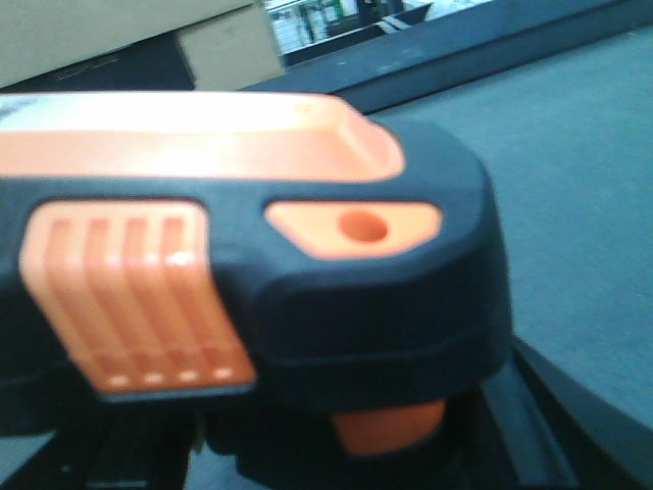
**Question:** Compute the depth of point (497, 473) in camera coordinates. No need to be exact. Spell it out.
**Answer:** Seventy-eight millimetres.

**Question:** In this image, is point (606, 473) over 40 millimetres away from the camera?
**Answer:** Yes.

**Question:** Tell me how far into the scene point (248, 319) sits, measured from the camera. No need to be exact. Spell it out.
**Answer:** Fifty-eight millimetres.

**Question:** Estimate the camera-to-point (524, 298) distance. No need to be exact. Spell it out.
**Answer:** Two hundred eighty-six millimetres.

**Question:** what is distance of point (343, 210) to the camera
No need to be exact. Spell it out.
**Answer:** Sixty-two millimetres.

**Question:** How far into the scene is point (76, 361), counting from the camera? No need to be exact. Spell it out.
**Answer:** Sixty millimetres.

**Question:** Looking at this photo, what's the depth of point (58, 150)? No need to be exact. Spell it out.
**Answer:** Sixty-four millimetres.

